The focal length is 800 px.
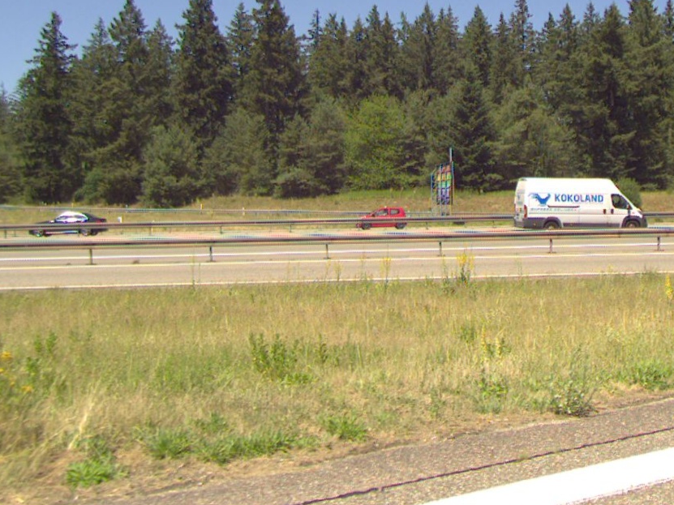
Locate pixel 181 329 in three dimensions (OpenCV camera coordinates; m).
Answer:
(-1.79, 0.84, 9.47)

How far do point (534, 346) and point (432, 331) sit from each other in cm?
123

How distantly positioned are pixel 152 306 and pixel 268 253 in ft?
59.6

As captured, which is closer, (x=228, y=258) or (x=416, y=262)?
(x=416, y=262)

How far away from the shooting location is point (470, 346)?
6.85 meters

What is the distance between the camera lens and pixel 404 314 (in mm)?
9484

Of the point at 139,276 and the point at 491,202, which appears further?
the point at 491,202

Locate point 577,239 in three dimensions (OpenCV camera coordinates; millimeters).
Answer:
(9999, -513, 32681)

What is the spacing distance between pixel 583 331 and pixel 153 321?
15.9 feet

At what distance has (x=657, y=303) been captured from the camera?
978 centimetres

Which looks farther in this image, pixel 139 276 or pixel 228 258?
pixel 228 258

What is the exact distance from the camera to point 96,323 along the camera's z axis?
31.3ft

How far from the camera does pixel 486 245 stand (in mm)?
31079

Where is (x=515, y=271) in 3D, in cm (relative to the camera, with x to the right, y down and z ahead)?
(431, 42, 1914)

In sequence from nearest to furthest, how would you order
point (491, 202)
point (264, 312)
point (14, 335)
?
point (14, 335) → point (264, 312) → point (491, 202)

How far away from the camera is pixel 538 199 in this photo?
3789 cm

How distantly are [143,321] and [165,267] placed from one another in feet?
46.0

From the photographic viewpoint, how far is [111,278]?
2133 cm

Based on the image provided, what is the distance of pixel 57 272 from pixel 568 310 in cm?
1732

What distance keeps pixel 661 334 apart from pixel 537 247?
73.0 ft

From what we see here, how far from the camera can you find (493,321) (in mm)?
8523

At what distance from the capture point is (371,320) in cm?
878

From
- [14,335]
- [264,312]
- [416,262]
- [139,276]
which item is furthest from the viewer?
[416,262]
